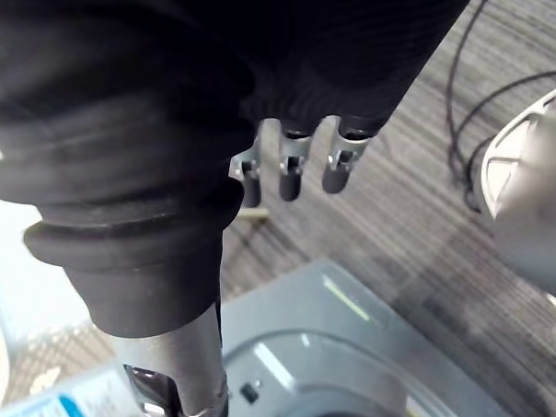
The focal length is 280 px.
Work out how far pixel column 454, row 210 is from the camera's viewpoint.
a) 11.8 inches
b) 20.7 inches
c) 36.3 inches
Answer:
b
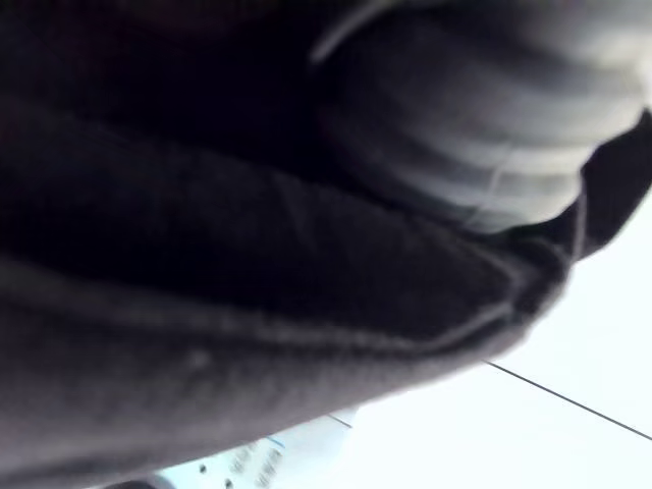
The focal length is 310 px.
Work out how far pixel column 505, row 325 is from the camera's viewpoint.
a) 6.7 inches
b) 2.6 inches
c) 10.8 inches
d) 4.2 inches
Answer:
b
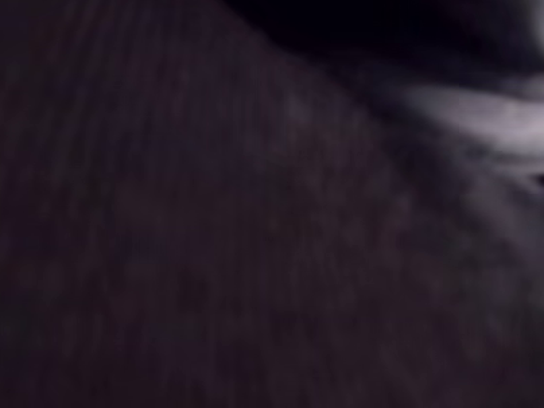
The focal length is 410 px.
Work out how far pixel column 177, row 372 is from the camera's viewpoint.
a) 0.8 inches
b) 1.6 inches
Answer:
b
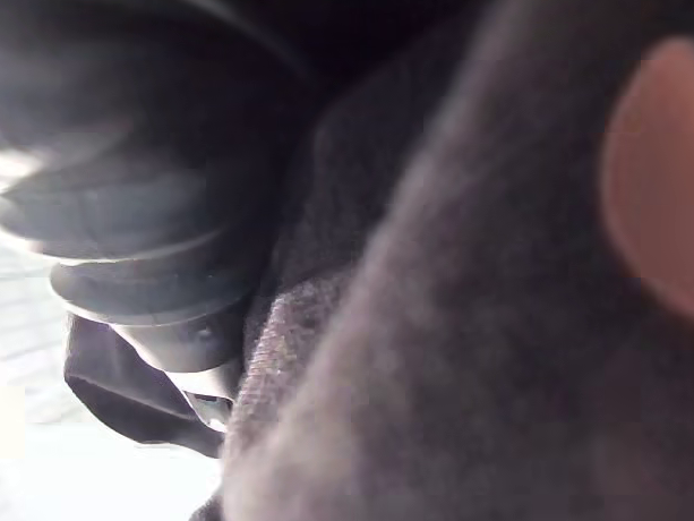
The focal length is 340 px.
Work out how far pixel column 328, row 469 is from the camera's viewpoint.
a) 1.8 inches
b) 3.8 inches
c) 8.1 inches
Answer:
a
